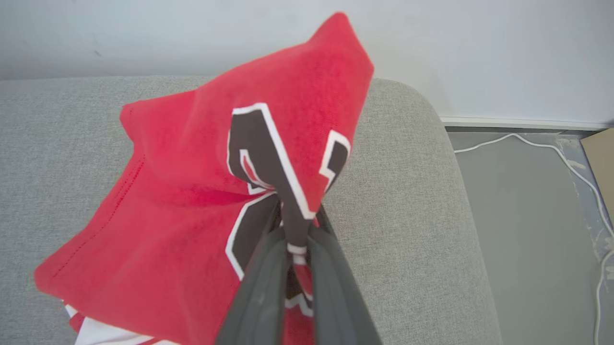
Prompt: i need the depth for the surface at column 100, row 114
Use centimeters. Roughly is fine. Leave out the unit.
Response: 21

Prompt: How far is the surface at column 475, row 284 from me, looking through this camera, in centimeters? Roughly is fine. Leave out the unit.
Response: 20

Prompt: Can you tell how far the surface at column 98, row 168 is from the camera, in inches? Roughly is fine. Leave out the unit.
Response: 8

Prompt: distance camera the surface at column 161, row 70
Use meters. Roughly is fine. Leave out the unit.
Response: 0.36

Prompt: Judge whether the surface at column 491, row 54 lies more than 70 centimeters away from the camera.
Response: no

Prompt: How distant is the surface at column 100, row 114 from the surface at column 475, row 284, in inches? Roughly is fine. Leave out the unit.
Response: 15

